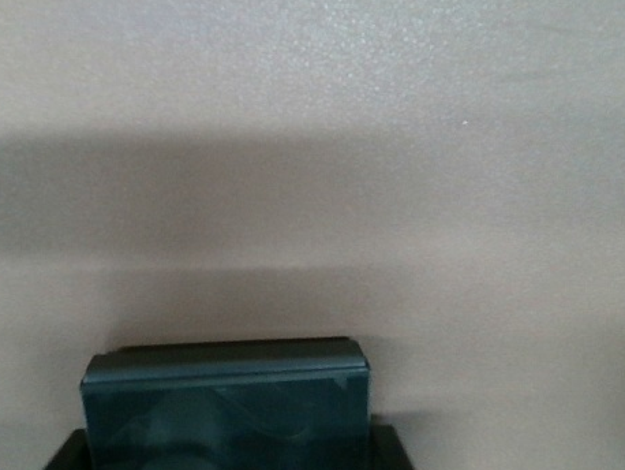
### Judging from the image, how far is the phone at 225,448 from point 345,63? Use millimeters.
96

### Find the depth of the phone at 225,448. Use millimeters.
125

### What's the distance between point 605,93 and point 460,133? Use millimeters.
36

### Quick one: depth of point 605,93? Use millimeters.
132

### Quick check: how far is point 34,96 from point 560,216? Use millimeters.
131

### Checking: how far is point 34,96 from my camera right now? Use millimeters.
117

